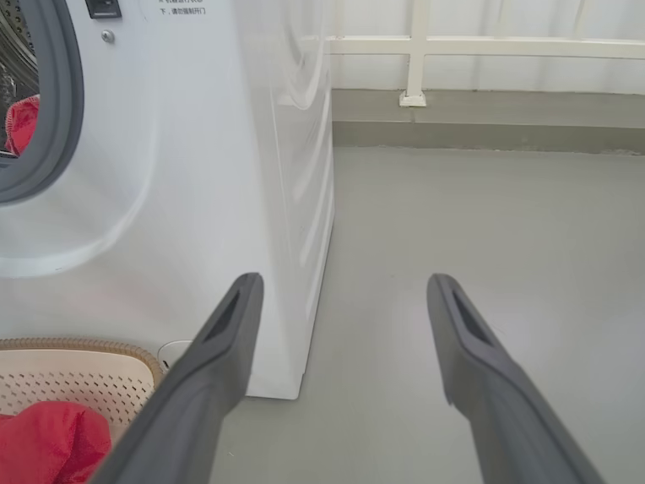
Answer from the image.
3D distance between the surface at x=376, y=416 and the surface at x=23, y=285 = 43.5 centimeters
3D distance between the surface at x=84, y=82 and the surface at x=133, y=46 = 5.6 centimeters
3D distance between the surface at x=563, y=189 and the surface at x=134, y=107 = 92.4 centimeters
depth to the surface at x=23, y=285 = 43.8 centimeters
